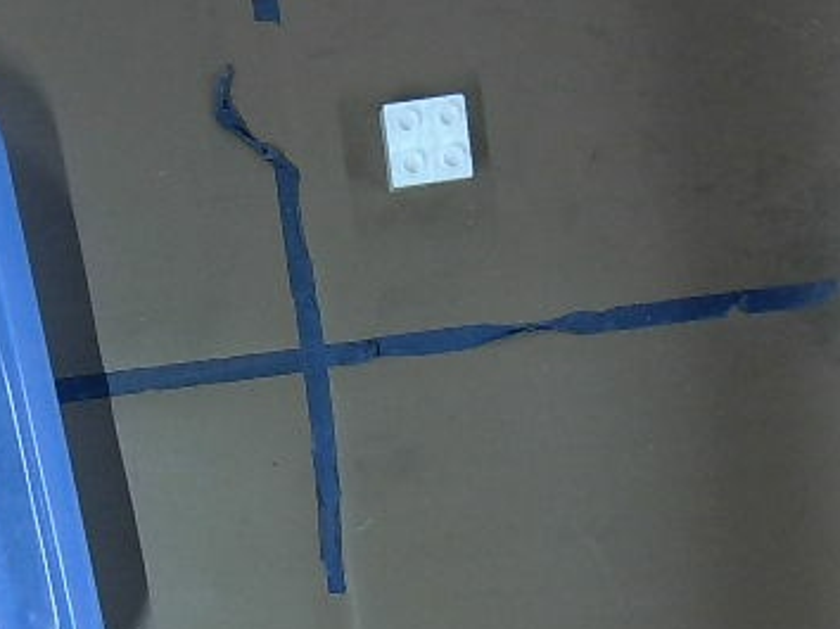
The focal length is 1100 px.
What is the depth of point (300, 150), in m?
0.447
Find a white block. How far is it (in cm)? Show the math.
Pixel: (423, 131)
Edges: (386, 147), (468, 136)
Span in pixels = sqrt((468 - 386)**2 + (147 - 136)**2) = 83 px
Actual span ~ 3.2 cm
Depth = focal length * actual span / span in pixels = 1100 * 3.2 / 83 = 42.4 cm
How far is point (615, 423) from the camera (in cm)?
46.7
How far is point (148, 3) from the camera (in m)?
0.436
